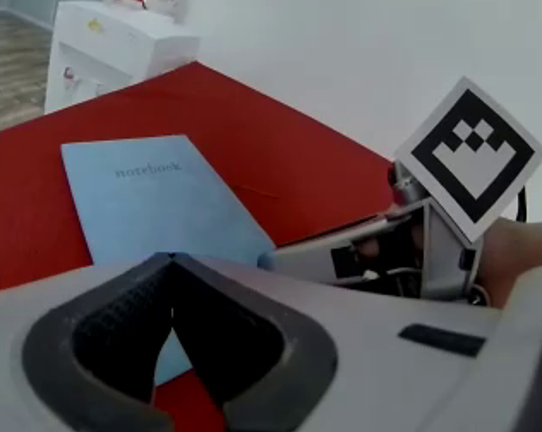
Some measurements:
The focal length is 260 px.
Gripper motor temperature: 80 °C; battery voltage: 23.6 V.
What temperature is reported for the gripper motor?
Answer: The reported gripper motor temperature is 80 °C.
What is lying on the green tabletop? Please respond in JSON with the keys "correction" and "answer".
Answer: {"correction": "The tabletop is red, not green.", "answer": "A light blue notebook"}
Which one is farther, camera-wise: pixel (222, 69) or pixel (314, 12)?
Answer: pixel (222, 69)
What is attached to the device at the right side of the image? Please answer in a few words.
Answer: A black-and-white square marker
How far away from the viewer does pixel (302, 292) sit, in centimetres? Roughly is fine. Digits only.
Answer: 9
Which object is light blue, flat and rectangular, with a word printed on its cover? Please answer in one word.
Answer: Notebook
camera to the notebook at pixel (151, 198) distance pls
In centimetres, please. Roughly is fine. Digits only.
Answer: 20
